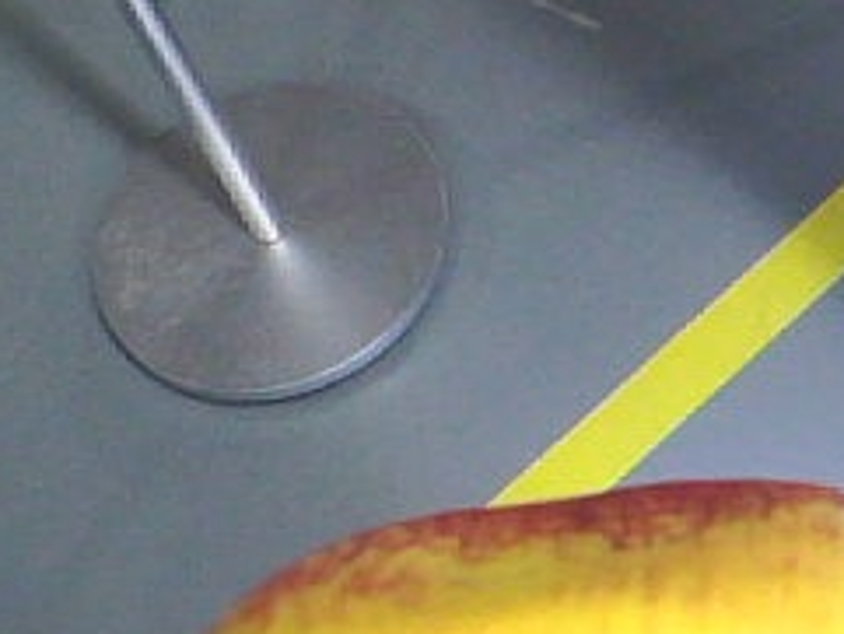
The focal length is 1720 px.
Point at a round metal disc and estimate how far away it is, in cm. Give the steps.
Location: (229, 317)
Edge pixels: (116, 335), (434, 156)
Span in pixels = sqrt((434 - 116)**2 + (335 - 156)**2) = 365 px
Actual span ~ 27.8 cm
Distance from the camera = focal length * actual span / span in pixels = 1720 * 27.8 / 365 = 131.0 cm
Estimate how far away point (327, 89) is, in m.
1.387
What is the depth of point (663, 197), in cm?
133.5
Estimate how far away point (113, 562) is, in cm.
125.3
